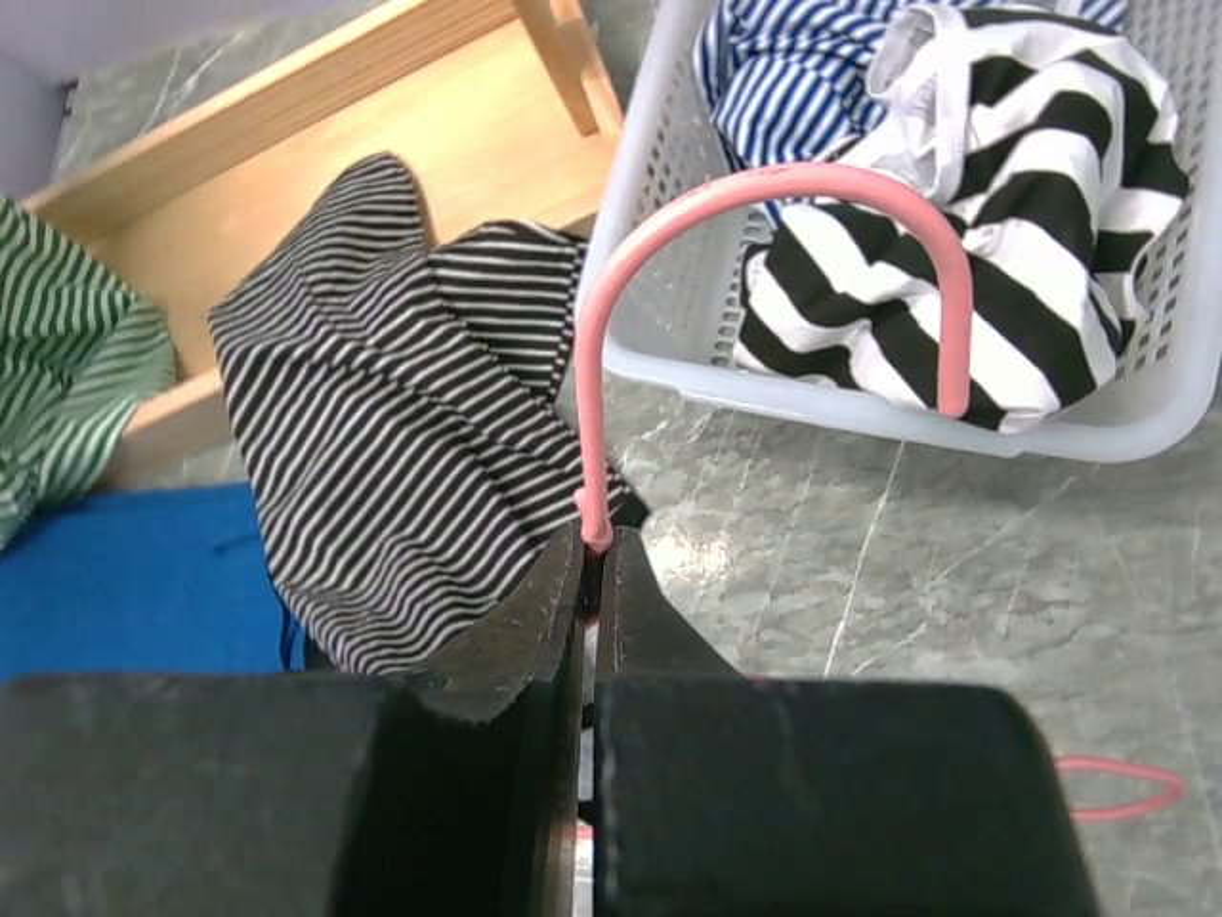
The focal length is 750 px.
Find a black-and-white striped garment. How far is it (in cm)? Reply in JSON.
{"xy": [392, 371], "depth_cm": 42.3}
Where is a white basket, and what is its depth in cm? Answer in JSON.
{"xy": [676, 319], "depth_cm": 42.3}
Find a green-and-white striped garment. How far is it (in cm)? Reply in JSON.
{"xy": [86, 352], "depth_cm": 55.7}
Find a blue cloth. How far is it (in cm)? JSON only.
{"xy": [125, 581], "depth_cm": 48.9}
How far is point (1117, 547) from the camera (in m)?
0.367
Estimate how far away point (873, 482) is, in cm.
40.6
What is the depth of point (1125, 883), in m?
0.334
